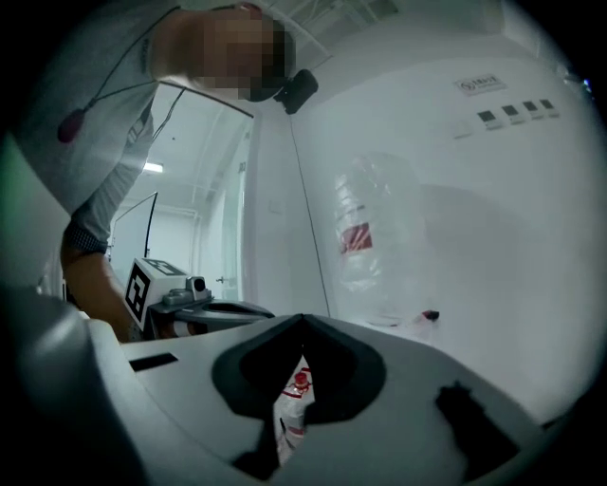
* **the spot at (295,199) distance to camera:** 859 mm
* **the spot at (201,137) distance to camera:** 1917 mm
* **the spot at (266,158) distance to camera:** 914 mm
* **the bottle at pixel (365,237) distance to camera:** 298 mm
